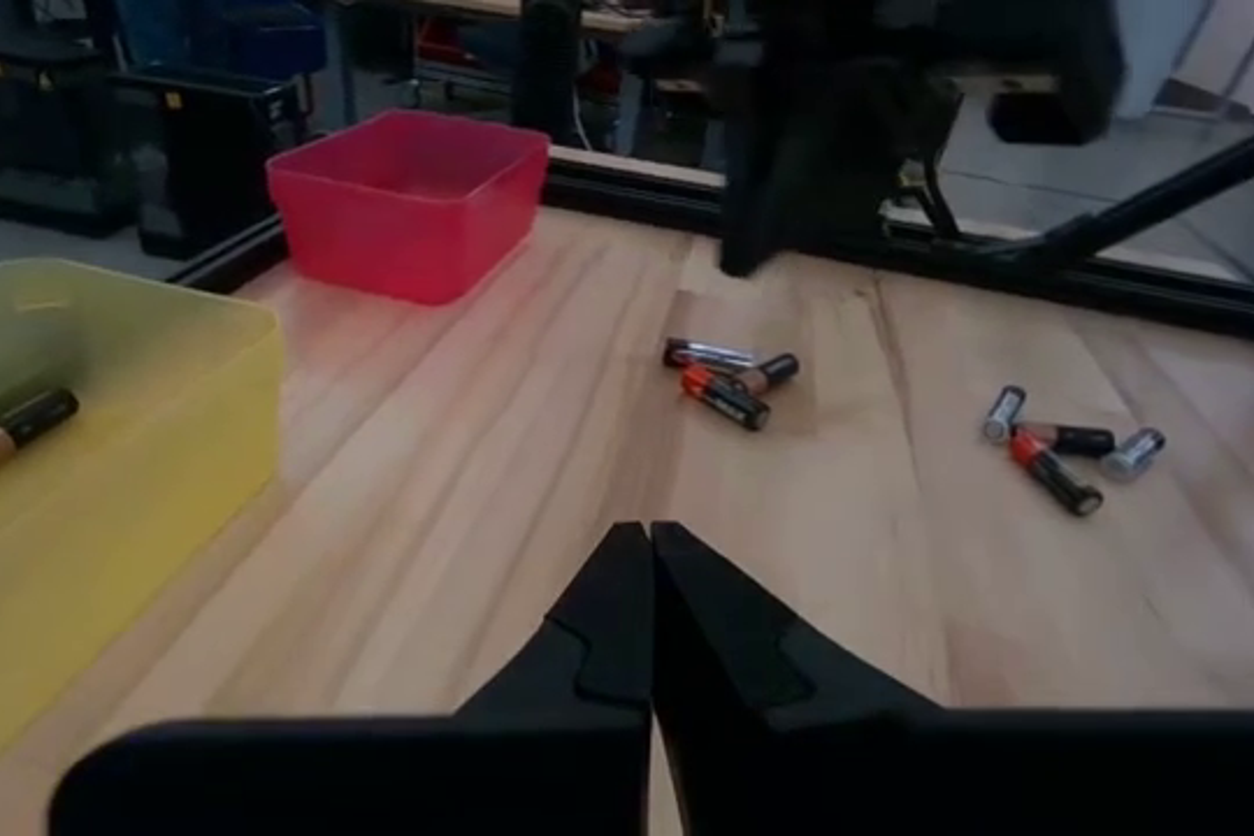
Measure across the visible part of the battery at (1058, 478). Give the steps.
Actual span ≈ 5.0 cm
Edges: (1013, 439), (1093, 509)
Span in pixels = √((1093 - 1013)² + (509 - 439)²) = 106 px
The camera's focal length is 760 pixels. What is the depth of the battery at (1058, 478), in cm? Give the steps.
Depth = focal length · actual span / span in pixels = 760 · 5.0 / 106 = 35.8 cm
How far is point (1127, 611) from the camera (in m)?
0.299
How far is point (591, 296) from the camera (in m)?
0.488
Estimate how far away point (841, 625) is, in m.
0.276
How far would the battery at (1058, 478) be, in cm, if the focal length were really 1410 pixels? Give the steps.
Depth = focal length · actual span / span in pixels = 1410 · 5.0 / 106 = 66.5 cm
